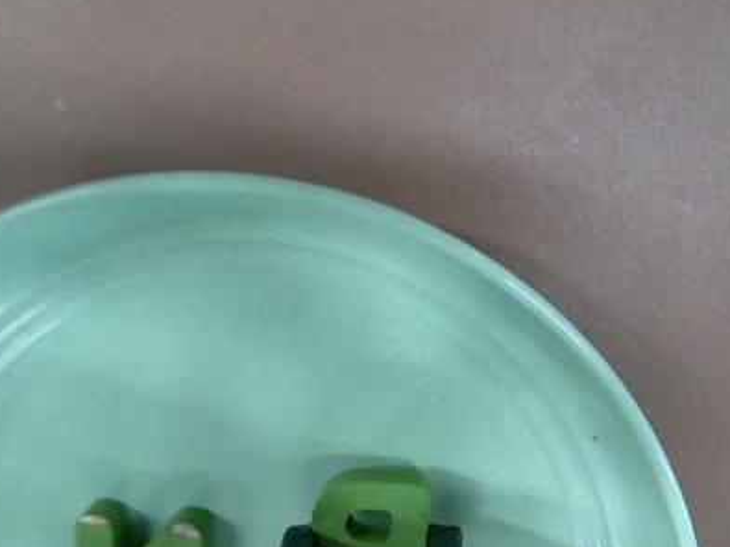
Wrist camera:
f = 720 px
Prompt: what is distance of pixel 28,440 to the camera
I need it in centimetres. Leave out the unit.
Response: 16.8

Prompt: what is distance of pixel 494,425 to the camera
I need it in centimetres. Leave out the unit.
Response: 15.5

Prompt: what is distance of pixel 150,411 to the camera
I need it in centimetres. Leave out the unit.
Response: 16.4

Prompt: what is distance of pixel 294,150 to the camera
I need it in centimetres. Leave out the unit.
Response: 15.7

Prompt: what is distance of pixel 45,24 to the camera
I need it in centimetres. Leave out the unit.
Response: 15.9

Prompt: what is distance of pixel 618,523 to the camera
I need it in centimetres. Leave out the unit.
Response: 14.9

